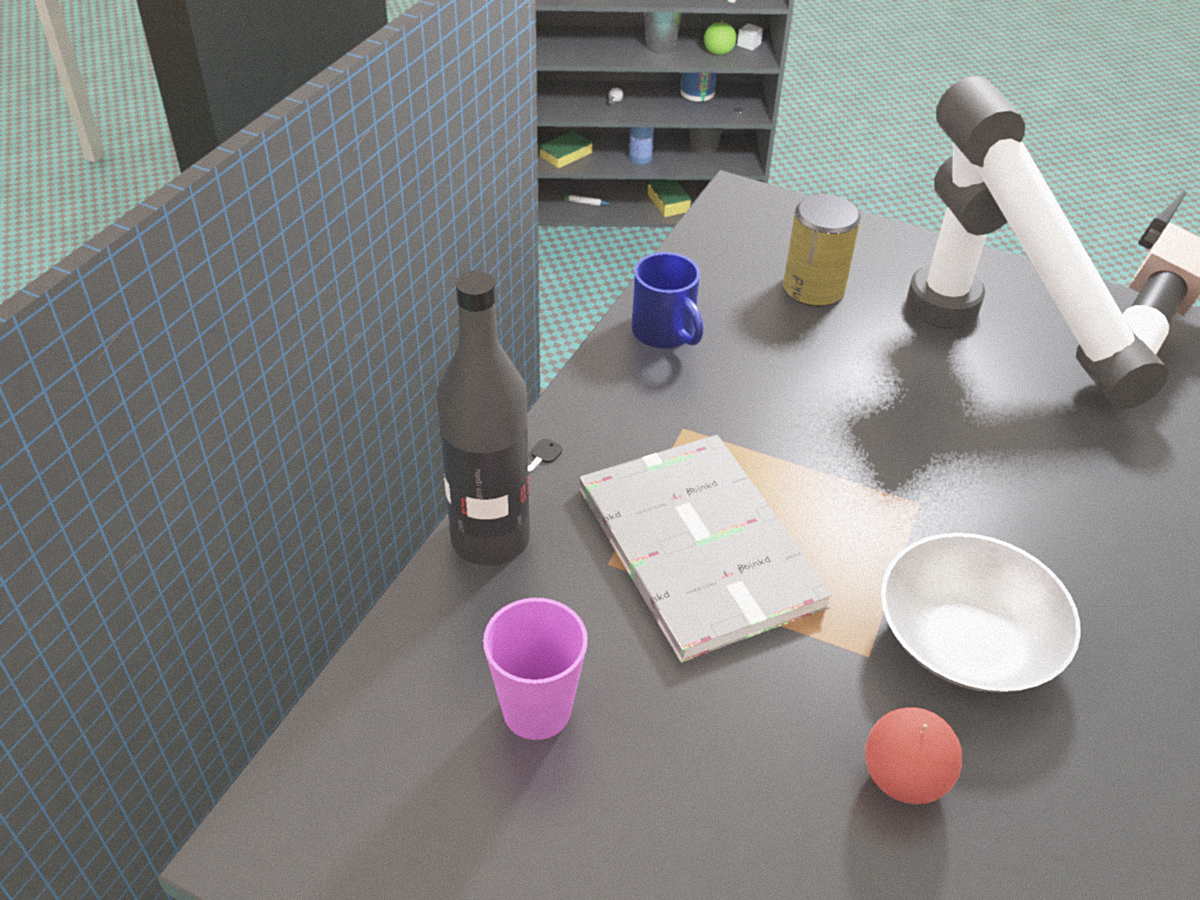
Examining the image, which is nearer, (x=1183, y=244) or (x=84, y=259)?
(x=84, y=259)

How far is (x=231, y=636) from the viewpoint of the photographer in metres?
1.431

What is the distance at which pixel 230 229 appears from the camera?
1.174 m

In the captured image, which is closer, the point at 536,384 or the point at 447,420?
the point at 447,420

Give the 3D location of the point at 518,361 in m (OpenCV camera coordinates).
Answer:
(-0.132, -0.143, 1.945)

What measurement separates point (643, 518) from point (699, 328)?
25.5 cm

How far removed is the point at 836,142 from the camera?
3101mm

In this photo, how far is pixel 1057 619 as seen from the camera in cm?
106.0

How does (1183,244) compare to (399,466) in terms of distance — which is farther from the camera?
(399,466)

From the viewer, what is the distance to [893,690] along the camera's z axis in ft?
3.402

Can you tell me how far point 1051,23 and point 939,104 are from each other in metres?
2.726

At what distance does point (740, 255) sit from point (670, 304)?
0.695ft

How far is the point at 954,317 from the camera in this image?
136.9 cm

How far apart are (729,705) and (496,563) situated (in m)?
0.255

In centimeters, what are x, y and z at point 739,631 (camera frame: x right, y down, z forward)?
(12.3, 16.0, 106.2)

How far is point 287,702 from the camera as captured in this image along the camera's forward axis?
161.9cm

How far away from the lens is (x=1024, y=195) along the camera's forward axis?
122.2 cm
